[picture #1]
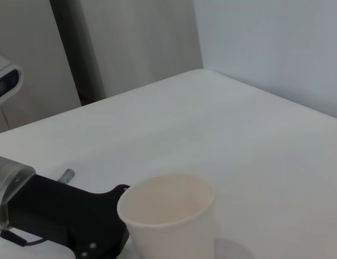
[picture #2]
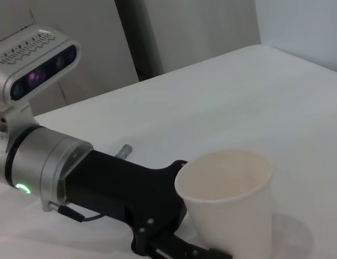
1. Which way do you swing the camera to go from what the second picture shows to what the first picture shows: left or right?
right
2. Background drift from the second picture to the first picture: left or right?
left
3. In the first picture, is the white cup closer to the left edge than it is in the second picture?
yes
